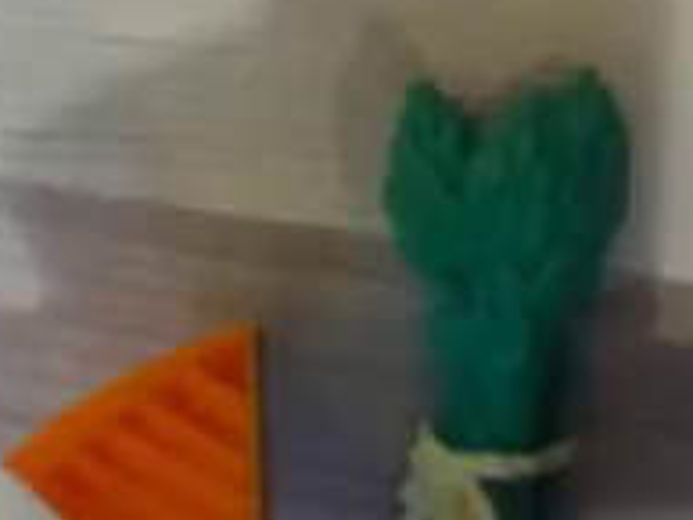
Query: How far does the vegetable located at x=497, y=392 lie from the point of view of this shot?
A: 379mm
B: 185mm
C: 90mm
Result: B
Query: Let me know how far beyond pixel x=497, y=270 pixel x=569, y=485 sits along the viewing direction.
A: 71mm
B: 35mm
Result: B
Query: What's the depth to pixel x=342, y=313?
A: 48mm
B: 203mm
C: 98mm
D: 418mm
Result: B
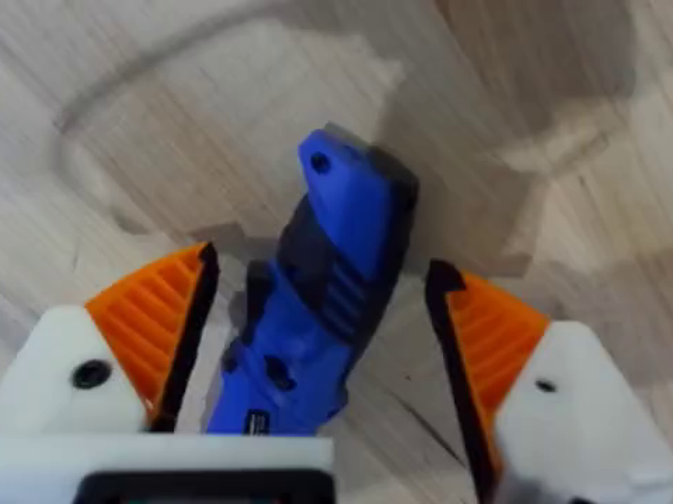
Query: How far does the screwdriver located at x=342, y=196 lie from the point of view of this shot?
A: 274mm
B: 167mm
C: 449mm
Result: B
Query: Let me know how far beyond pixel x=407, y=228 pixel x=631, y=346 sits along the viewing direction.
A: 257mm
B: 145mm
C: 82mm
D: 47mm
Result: D
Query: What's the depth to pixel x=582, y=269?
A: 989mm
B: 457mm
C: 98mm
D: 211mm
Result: D
